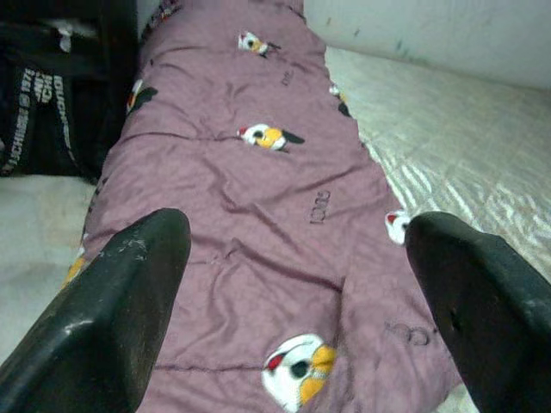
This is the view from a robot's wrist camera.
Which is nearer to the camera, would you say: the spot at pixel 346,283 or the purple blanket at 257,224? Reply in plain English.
That would be the spot at pixel 346,283.

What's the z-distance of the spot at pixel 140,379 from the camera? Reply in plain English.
Its depth is about 7.1 centimeters.

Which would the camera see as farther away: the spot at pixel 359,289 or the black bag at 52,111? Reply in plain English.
Farther: the black bag at 52,111

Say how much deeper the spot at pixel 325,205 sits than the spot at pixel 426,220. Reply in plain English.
Roughly 49.9 centimeters farther from the camera.

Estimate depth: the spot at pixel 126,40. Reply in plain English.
It's roughly 108.5 centimeters from the lens.

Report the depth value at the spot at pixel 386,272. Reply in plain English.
50.7 centimeters or so.

